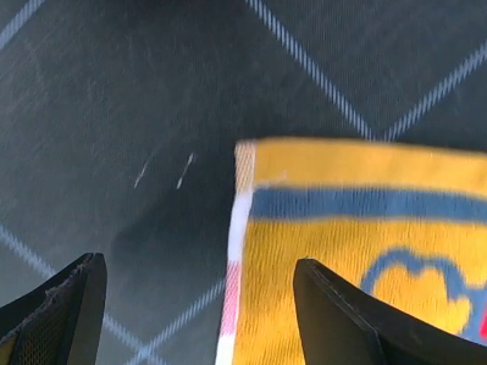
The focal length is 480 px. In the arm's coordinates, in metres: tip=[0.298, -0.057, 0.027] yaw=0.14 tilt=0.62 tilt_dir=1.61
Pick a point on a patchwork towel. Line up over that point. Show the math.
Patchwork towel: at (479, 244)
Where the gripper would land: (196, 256)
Offset right in the image ≈ 0.097 m
Offset up in the image ≈ 0.003 m
Image right, in the arm's axes = (cos(yaw), sin(yaw)) = (cos(0.14), sin(0.14)) = (0.990, 0.140)
Image up, in the arm's axes = (-sin(yaw), cos(yaw)) = (-0.140, 0.990)
Move = offset right × image right + offset up × image up = 0.097 × (0.990, 0.140) + 0.003 × (-0.140, 0.990) = (0.096, 0.017) m
Goal = tip + move = (0.298, -0.057) + (0.096, 0.017) = (0.394, -0.040) m
Distance to move = √(0.096² + 0.017²) = 0.097 m
Lined up before moving (within 0.02 m)? 0.097 ≥ 0.02, so no
